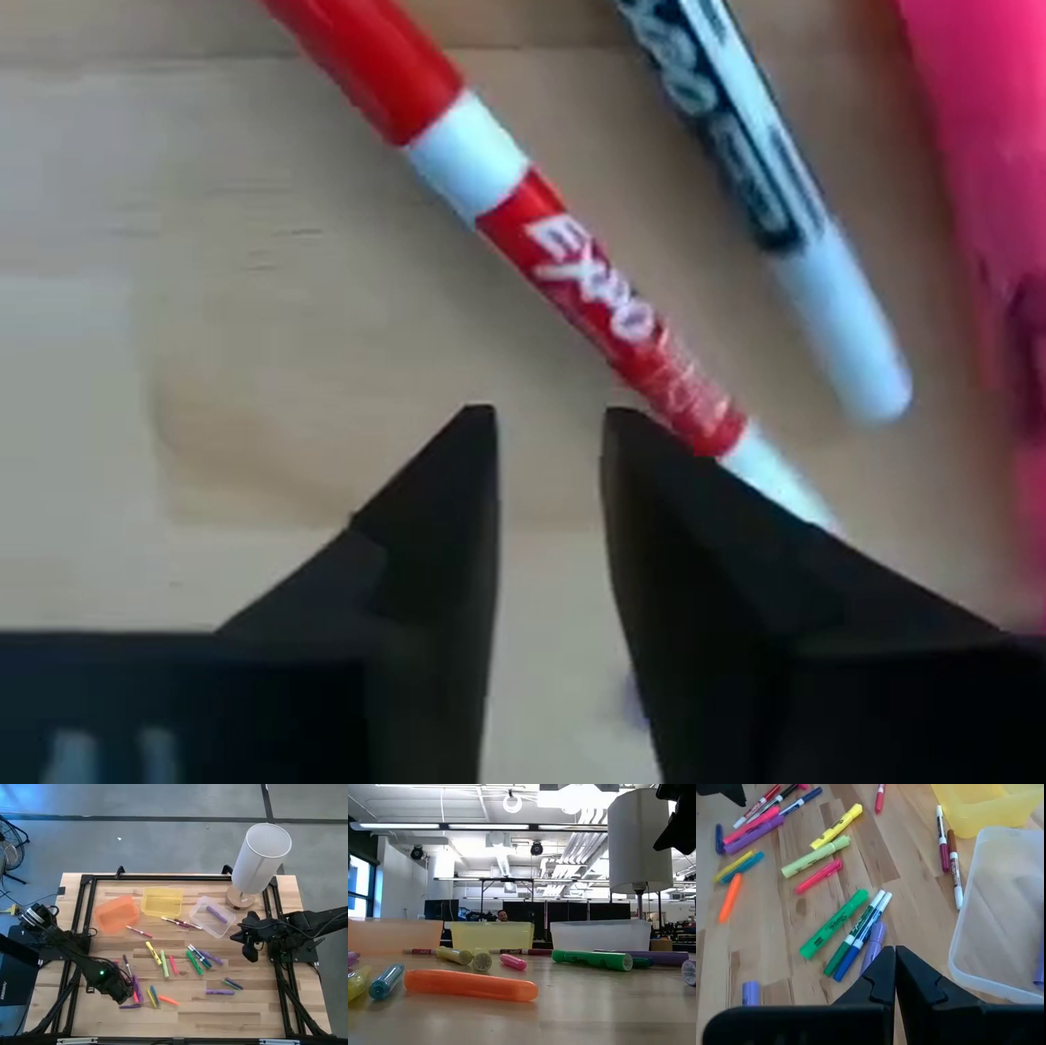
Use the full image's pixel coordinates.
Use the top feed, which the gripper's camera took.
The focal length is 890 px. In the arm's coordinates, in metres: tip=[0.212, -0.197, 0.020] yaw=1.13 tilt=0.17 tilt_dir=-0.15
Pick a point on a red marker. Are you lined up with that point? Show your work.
Red marker: pixel (397, 88)
Going straight down, the gripper lands at: (542, 344)
Gap right in the picture ≈ -0.019 m
Gap up in the picture ≈ 0.041 m
Picture right, in the arm's axes = (cos(yaw), sin(yaw)) = (cos(1.13), sin(1.13)) = (0.427, 0.904)
Picture up, in the arm's axes = (-sin(yaw), cos(yaw)) = (-0.904, 0.427)
Move = gap right × picture right + gap up × picture up = -0.019 × (0.427, 0.904) + 0.041 × (-0.904, 0.427) = (-0.045, 0.000) m
Goal = tip + move = (0.212, -0.197) + (-0.045, 0.000) = (0.167, -0.197) m
Length of the move = √((-0.045)² + 0.000²) = 0.045 m
Lined up (within 0.02 m)? 0.045 ≥ 0.02, so no
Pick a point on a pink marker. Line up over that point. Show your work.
Pink marker: pixel (1036, 238)
Going straight down, the gripper lands at: (542, 344)
Gap right in the picture ≈ 0.058 m
Gap up in the picture ≈ 0.024 m
Picture right, in the arm's axes = (cos(yaw), sin(yaw)) = (cos(1.13), sin(1.13)) = (0.427, 0.904)
Picture up, in the arm's axes = (-sin(yaw), cos(yaw)) = (-0.904, 0.427)
Move = gap right × picture right + gap up × picture up = 0.058 × (0.427, 0.904) + 0.024 × (-0.904, 0.427) = (0.003, 0.063) m
Goal = tip + move = (0.212, -0.197) + (0.003, 0.063) = (0.215, -0.134) m
Length of the move = √(0.003² + 0.063²) = 0.063 m
Lined up to begin with (within 0.02 m)? 0.063 ≥ 0.02, so no
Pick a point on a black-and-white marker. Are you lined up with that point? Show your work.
Black-and-white marker: pixel (694, 72)
Going straight down, the gripper lands at: (542, 344)
Gap right in the picture ≈ 0.016 m
Gap up in the picture ≈ 0.042 m
Picture right, in the arm's axes = (cos(yaw), sin(yaw)) = (cos(1.13), sin(1.13)) = (0.427, 0.904)
Picture up, in the arm's axes = (-sin(yaw), cos(yaw)) = (-0.904, 0.427)
Move = gap right × picture right + gap up × picture up = 0.016 × (0.427, 0.904) + 0.042 × (-0.904, 0.427) = (-0.031, 0.032) m
Goal = tip + move = (0.212, -0.197) + (-0.031, 0.032) = (0.181, -0.165) m
Length of the move = √((-0.031)² + 0.032²) = 0.045 m
Lined up (within 0.02 m)? 0.045 ≥ 0.02, so no
